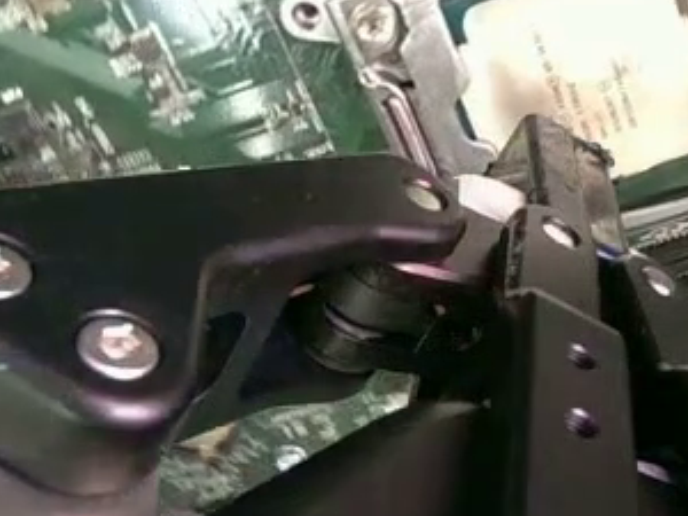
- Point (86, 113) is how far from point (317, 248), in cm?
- about 11.3 cm
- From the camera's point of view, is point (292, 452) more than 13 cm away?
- yep
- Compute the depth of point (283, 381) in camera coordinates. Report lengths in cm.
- about 10.8 cm
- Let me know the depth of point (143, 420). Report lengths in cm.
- about 7.0 cm
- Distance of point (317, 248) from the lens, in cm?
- about 9.8 cm
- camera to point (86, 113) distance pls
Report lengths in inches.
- about 7.7 in
